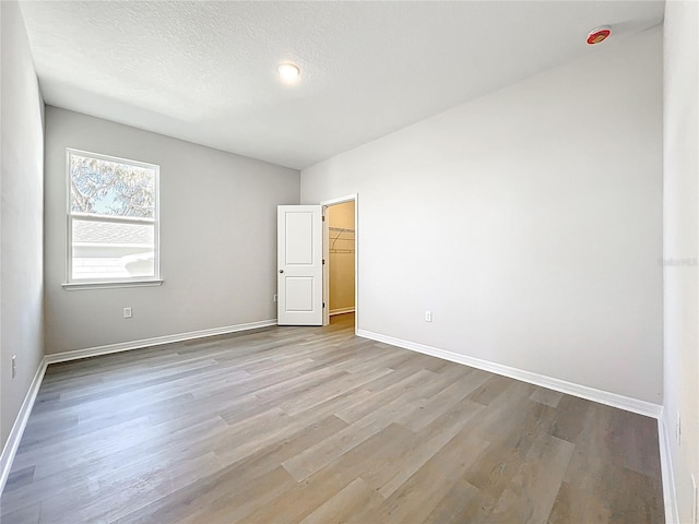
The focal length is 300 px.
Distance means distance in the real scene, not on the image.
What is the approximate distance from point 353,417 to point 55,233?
359 cm

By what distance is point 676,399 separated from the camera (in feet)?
4.53

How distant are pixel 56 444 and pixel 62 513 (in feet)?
2.22

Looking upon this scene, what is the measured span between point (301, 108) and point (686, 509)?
12.1ft

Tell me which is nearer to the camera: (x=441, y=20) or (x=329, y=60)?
(x=441, y=20)

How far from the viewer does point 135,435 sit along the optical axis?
72.8 inches

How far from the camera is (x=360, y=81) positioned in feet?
8.75

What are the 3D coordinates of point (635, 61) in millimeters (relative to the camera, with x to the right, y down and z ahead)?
(2046, -1435, 2117)

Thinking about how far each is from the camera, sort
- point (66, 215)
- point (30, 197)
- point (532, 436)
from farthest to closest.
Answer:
point (66, 215) > point (30, 197) > point (532, 436)

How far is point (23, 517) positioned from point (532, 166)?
12.5 feet

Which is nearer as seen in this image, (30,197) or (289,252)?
(30,197)

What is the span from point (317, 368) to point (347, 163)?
116 inches

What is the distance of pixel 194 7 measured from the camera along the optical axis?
1885mm

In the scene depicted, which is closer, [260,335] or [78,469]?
[78,469]

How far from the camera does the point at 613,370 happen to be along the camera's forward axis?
2211mm

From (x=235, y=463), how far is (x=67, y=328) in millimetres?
2965

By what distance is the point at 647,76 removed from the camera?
6.81 feet

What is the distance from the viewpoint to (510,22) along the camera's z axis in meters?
2.00

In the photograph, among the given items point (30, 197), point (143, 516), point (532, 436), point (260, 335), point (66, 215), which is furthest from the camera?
point (260, 335)

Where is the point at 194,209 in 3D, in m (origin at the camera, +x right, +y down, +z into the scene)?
(-2.14, -0.74, 4.10)

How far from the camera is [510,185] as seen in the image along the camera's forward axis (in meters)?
2.74

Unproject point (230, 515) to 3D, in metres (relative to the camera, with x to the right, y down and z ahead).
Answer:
(-0.50, 1.08, 1.26)

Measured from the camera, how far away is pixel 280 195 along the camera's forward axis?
16.5 feet
